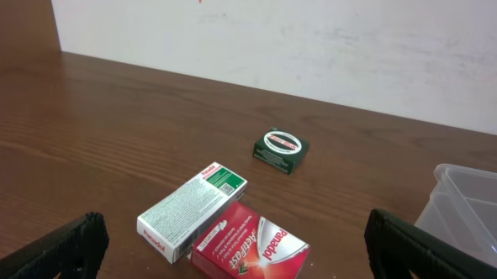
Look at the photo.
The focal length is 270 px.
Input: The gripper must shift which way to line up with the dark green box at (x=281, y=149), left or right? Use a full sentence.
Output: To line up with the dark green box at (x=281, y=149), the gripper must shift right.
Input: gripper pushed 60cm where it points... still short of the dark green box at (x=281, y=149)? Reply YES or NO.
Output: NO
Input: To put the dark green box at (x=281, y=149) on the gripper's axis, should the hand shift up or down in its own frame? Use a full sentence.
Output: In gripper coordinates, the vertical direction toward the dark green box at (x=281, y=149) is down.
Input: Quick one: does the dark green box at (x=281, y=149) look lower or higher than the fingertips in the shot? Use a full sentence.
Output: In the shot, the dark green box at (x=281, y=149) appears higher than the fingertips.
